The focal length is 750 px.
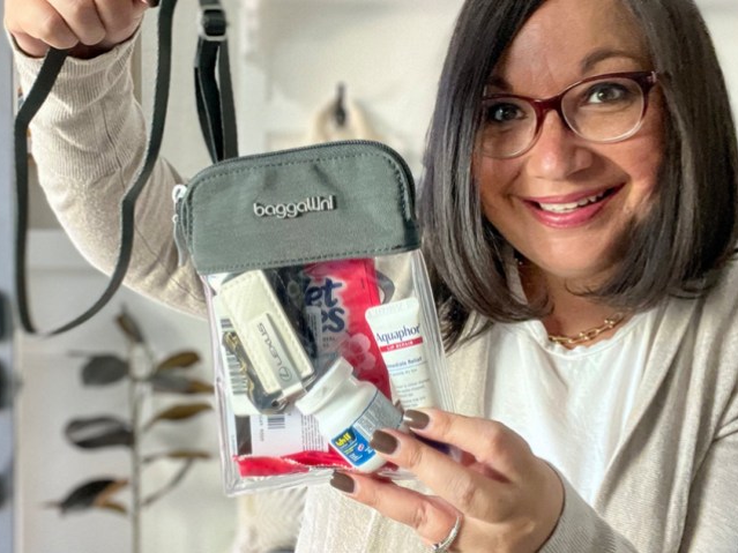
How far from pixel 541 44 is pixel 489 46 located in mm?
26

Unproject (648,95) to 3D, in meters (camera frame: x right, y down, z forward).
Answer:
(0.15, -0.10, 0.40)

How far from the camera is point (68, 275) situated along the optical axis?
39.6 inches

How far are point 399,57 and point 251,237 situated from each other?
49 cm

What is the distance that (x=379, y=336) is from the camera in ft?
1.00

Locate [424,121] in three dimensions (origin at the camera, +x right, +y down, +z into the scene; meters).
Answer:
(0.05, -0.15, 0.70)

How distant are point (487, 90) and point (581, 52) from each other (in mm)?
50

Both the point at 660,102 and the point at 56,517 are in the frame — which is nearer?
the point at 660,102

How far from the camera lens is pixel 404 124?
855mm

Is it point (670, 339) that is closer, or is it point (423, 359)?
point (423, 359)

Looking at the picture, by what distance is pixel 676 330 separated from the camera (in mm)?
434

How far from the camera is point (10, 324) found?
100cm

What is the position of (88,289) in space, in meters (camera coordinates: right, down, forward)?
(-0.38, 0.02, 1.02)

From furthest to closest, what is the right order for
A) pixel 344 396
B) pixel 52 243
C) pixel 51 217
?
pixel 52 243 > pixel 51 217 > pixel 344 396

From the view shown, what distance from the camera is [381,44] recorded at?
758mm

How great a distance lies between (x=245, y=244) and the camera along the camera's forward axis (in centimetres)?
31

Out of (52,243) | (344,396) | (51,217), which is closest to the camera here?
(344,396)

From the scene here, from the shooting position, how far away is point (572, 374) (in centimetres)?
46

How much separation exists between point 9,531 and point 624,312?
91cm

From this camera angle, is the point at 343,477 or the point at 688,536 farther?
the point at 688,536

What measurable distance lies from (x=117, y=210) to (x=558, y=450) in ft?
0.95

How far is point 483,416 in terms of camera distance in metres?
0.43

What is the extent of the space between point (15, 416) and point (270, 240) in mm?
851
